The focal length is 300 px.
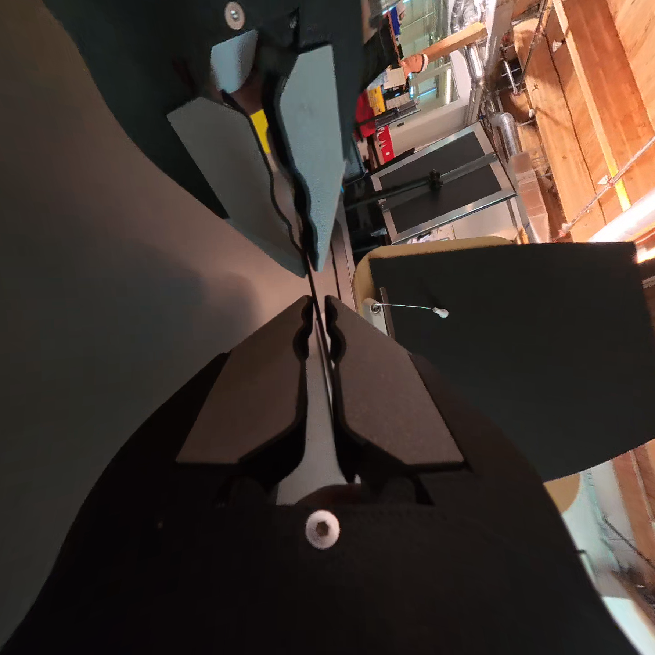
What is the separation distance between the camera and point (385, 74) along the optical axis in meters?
2.545

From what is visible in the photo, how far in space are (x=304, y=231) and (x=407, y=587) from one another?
0.487 ft

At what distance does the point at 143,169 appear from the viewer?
180 mm

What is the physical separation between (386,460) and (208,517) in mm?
37

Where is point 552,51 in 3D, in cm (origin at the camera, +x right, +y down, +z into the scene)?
(334.2, -412.9, 452.5)

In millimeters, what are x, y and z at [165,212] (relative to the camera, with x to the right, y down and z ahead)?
(-107, -75, 191)

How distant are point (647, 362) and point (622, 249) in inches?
6.76

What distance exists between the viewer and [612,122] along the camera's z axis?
3.404 meters

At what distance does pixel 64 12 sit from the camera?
74 millimetres

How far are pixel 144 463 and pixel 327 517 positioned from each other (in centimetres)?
4.1

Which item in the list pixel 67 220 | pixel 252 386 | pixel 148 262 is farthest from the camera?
pixel 148 262

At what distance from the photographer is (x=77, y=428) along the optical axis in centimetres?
12.2

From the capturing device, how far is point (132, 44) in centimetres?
8.2

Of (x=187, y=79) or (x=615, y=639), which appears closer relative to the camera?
(x=615, y=639)

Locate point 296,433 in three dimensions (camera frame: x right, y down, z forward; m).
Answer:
(-0.008, 0.026, 0.071)

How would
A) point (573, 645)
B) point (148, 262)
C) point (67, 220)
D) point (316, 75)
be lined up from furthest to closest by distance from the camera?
1. point (148, 262)
2. point (67, 220)
3. point (316, 75)
4. point (573, 645)

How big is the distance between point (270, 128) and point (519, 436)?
39.8 centimetres

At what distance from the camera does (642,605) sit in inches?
176.12

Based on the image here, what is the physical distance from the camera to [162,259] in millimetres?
180

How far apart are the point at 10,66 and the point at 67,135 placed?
27mm

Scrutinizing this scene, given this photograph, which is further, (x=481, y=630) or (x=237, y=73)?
(x=237, y=73)

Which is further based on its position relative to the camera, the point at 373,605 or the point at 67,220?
the point at 67,220

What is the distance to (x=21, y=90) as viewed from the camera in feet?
0.413
